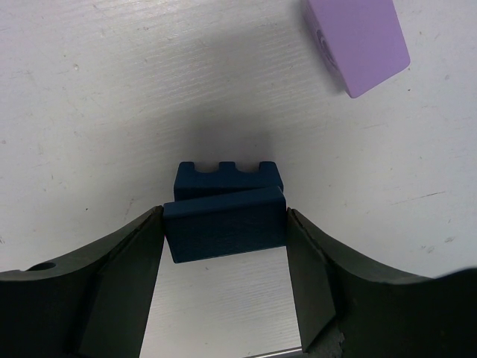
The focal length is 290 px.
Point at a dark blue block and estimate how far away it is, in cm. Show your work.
Pixel: (242, 221)
Edge pixels: (221, 195), (231, 254)
Size in pixels = sqrt((231 - 221)**2 + (254 - 195)**2) = 60 px
Actual size ~ 3.2 cm
Distance from the camera = focal length * actual size / size in pixels = 290 * 3.2 / 60 = 15.5 cm
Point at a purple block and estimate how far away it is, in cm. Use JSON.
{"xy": [358, 36], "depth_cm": 12.5}
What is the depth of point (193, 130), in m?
0.168
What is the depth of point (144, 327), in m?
0.117
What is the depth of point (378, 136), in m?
0.177
